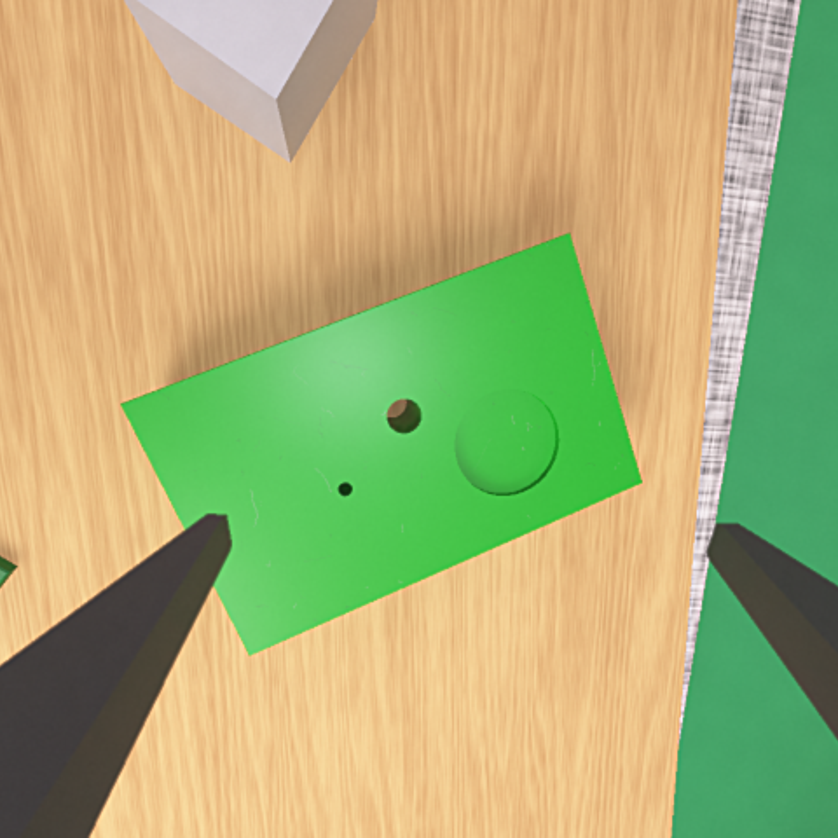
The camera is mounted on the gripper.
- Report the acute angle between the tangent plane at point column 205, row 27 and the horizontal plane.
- 0 deg
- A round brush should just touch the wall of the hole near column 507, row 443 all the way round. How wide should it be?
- 50 millimetres
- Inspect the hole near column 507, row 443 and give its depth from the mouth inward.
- 4 millimetres
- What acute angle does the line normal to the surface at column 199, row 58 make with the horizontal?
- 0 deg
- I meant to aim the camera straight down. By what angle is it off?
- 13 deg
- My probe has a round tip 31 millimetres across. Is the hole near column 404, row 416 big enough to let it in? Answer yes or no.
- no
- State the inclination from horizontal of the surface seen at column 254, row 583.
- 0 deg
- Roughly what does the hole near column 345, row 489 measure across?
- 6 millimetres
